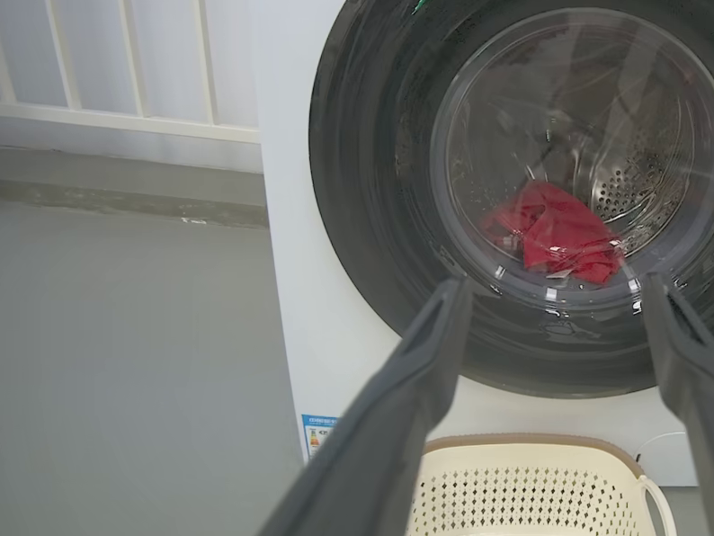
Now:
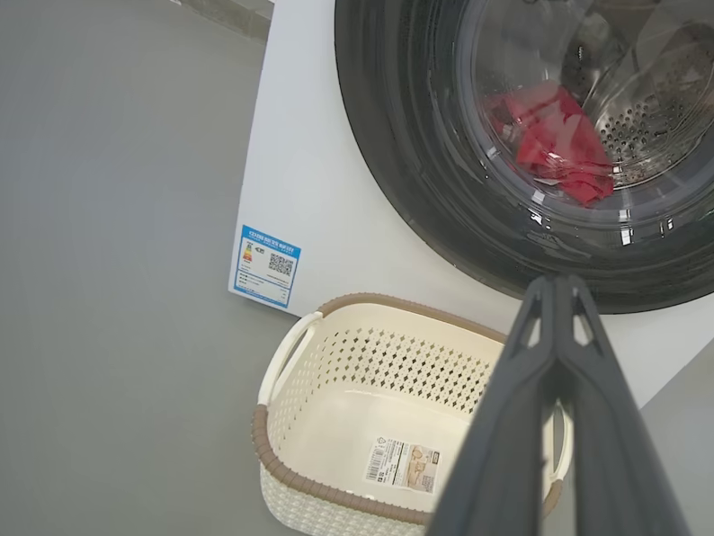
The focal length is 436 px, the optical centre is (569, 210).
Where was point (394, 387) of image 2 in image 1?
[485, 522]
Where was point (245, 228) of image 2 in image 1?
[304, 417]
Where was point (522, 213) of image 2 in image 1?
[539, 313]
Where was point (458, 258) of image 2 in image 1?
[499, 380]
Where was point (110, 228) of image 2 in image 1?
[184, 452]
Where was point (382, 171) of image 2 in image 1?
[402, 325]
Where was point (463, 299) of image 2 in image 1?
[521, 413]
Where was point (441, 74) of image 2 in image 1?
[425, 219]
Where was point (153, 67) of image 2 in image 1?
[188, 282]
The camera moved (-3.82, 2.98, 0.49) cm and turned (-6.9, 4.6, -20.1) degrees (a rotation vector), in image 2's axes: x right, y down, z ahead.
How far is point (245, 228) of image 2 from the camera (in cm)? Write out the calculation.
Match in image 1: (304, 417)
Lens distortion: too large to triangulate
Depth: about 44.2 cm
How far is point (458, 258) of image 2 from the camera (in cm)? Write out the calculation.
Match in image 1: (499, 380)
Lens distortion: small
Without the rotation = (499, 380) rotated by (6.9, -4.6, 20.1) degrees = (421, 286)
Disparity in x = 421 - 458 = -37 px
Pixels from centre = 421 - 569 = -148 px
Depth = (focal length * move right - pixels from centre * move ahead) / disparity = (436 * (-3.82) - (-148) * 0.49) / (-37) = (-1665.52 - (-72.52)) / (-37) = -1593 / (-37) = 43.1 cm
